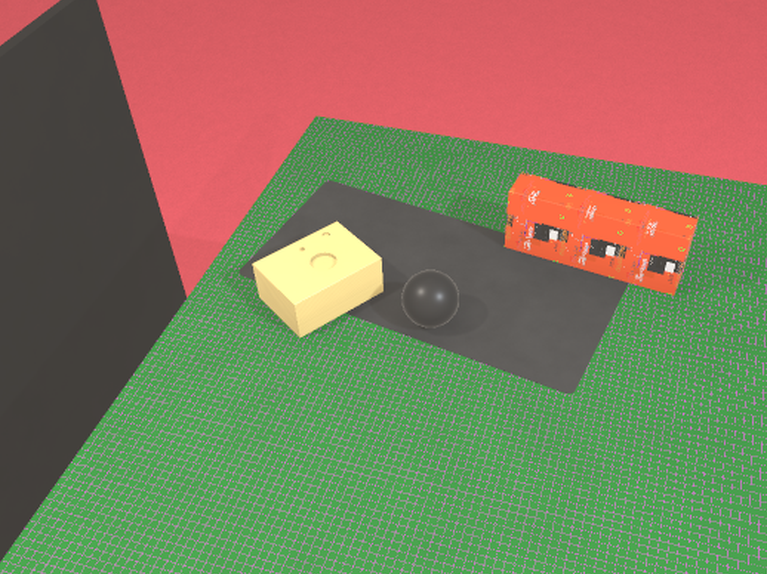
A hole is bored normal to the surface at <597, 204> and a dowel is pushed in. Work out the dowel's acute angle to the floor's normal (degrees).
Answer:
0
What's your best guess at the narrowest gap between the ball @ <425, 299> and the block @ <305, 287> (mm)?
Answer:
42
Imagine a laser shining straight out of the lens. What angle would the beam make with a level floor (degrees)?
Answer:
43
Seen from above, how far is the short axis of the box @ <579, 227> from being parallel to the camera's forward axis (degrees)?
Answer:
27
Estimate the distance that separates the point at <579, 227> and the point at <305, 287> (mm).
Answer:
334
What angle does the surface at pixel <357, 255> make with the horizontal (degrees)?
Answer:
0
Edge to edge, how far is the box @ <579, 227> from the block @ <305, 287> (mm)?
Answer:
173
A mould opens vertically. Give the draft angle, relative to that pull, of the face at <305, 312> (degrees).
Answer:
0
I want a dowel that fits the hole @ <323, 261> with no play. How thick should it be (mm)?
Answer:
32
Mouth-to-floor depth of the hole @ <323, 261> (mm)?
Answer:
5
